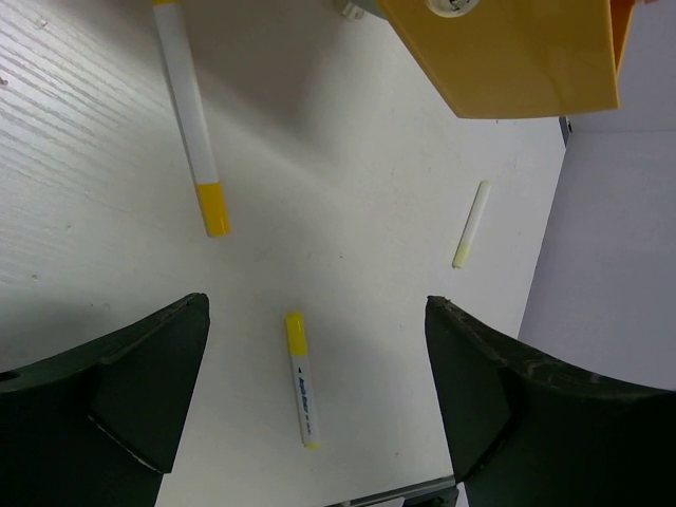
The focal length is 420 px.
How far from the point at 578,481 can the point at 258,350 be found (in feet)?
0.79

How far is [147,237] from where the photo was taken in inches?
8.34

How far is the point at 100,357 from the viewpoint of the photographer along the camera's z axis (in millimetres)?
87

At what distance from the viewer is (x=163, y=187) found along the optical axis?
21.3 centimetres

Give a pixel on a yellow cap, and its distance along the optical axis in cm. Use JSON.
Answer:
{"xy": [297, 335], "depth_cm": 30.2}

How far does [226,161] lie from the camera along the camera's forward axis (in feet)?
0.79

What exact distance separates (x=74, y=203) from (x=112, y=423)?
13.4 centimetres

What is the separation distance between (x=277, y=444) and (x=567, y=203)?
0.82 m

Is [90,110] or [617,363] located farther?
[617,363]

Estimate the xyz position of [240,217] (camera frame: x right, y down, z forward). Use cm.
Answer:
(-5.5, -2.5, 25.4)

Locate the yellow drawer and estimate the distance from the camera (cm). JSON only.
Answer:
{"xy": [507, 53], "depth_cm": 17.2}

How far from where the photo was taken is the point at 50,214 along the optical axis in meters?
0.18

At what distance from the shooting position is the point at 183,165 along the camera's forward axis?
22.0 centimetres

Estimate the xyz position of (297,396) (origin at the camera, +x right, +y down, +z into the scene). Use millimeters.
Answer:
(-25, 108, 322)

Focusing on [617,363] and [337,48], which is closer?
[337,48]

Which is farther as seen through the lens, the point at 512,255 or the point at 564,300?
the point at 564,300

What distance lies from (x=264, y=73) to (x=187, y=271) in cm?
12.7

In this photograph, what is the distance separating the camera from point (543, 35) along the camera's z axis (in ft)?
0.51

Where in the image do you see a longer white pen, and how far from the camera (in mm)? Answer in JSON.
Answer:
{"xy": [190, 116], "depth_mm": 213}

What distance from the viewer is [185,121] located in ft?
0.70
